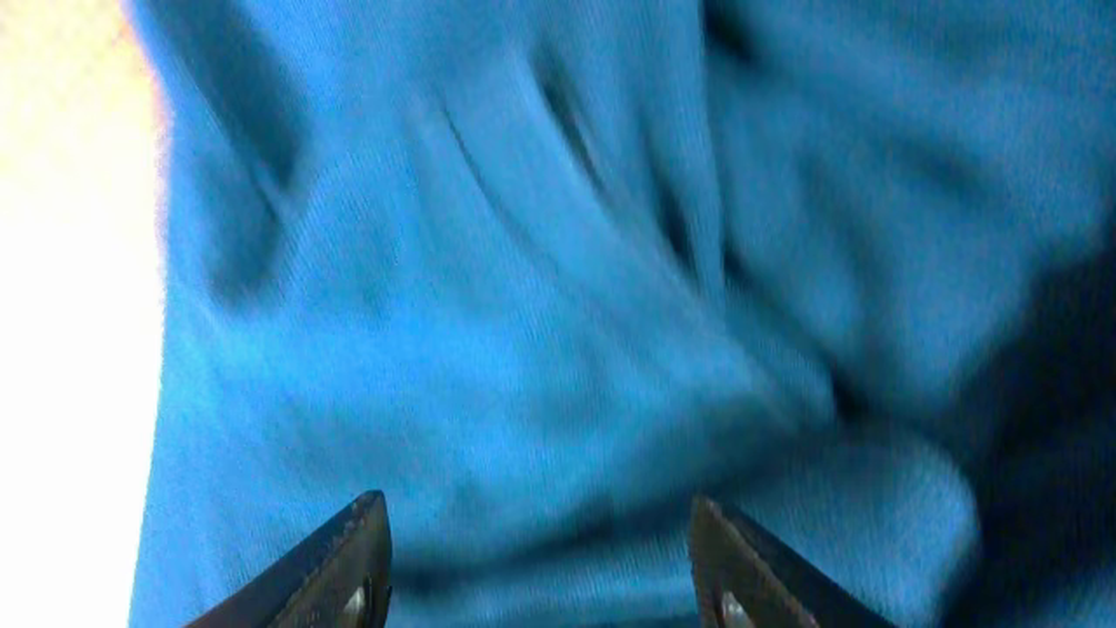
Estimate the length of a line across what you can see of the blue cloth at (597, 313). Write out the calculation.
Physical size ≈ 21.9 cm
Endpoints: (166, 313), (1024, 313)
Size in the image = 1024 − 166 = 858 px
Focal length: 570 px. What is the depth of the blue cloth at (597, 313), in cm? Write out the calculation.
Depth = focal length × physical size / size in the image = 570 × 21.9 / 858 = 14.5 cm
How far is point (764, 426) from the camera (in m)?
0.140
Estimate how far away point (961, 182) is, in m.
0.130
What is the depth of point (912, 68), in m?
0.128
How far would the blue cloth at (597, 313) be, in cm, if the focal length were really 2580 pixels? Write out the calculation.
Depth = focal length × physical size / size in the image = 2580 × 21.9 / 858 = 65.9 cm
